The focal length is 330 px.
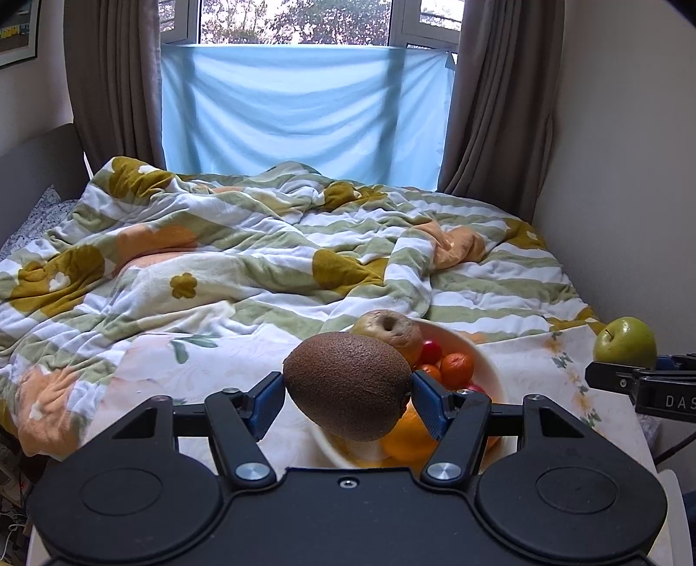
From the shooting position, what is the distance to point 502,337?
58.7cm

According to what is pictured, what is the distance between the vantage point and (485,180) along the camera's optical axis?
1249 mm

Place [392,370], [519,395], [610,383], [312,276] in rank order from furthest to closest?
[312,276] > [519,395] > [610,383] > [392,370]

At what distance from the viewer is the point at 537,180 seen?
113.6 cm

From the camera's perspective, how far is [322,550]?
0.041 metres

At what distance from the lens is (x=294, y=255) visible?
0.733 meters

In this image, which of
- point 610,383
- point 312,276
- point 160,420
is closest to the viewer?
point 160,420

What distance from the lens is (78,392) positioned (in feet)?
1.452

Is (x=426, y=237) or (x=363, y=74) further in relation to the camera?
(x=363, y=74)

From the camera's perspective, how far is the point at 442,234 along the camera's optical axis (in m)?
0.878

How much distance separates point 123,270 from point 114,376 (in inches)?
21.00

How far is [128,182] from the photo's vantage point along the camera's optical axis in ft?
2.600

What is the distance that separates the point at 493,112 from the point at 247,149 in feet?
3.520

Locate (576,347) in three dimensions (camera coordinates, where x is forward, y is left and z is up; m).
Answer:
(0.379, -0.327, -0.060)

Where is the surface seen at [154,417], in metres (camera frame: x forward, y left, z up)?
(0.084, 0.061, -0.035)

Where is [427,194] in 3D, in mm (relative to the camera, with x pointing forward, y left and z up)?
(1181, -306, 427)

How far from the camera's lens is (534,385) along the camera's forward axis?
0.332m

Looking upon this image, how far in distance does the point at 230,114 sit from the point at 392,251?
103.8 cm

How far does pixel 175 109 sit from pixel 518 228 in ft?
5.025

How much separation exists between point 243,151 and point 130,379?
1301 mm

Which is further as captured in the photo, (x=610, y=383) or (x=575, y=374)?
(x=575, y=374)

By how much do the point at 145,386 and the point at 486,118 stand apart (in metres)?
1.355

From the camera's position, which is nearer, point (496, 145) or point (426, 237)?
point (426, 237)
